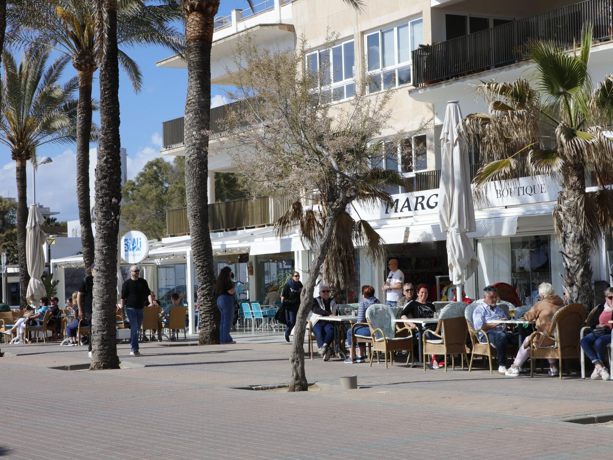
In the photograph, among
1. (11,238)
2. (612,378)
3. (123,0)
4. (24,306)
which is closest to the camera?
(612,378)

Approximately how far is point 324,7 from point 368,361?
14.3 m

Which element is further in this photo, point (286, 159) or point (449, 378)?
point (286, 159)

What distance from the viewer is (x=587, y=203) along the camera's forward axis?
41.6ft

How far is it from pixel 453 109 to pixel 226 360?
239 inches

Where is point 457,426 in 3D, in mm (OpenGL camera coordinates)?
(1337, -1744, -7209)

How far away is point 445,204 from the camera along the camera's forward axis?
14.3 metres

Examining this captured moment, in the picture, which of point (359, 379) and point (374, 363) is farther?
point (374, 363)

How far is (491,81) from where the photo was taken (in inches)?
535

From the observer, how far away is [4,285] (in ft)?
113

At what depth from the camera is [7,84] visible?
29.0 m

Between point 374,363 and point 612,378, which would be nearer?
point 612,378

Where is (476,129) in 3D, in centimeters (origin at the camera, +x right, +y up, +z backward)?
(287, 169, -1374)

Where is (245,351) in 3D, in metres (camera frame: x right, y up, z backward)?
(-1.25, -2.50, -16.67)

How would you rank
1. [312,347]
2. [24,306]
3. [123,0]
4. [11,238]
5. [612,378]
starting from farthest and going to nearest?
[11,238], [24,306], [123,0], [312,347], [612,378]

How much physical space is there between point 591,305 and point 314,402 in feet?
18.2

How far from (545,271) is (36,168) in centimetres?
2957

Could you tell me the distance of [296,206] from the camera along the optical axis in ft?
59.4

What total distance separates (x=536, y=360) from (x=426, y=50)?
33.9 ft

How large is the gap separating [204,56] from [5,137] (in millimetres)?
14819

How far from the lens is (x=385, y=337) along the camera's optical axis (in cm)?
1305

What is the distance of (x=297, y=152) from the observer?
15.0m

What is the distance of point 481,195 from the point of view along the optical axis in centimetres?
1724
